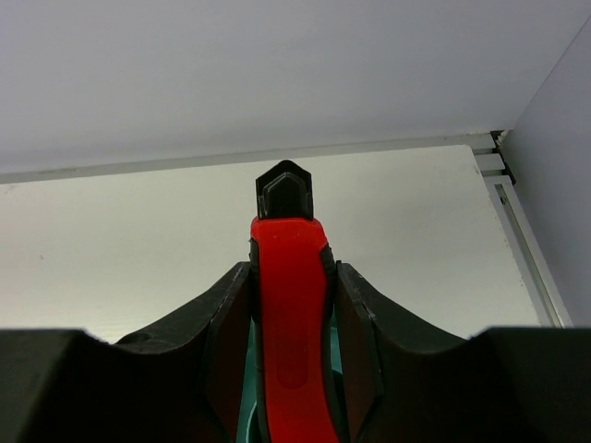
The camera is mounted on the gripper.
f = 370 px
- point (375,235) camera range (cm): 34
- distance from point (375,235) to point (281,41) (cm): 19
- range to point (90,29) (cm): 27
